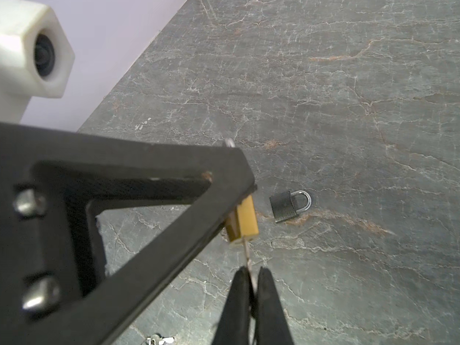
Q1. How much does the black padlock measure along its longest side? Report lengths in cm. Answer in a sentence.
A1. I'd put the black padlock at 5.3 cm.

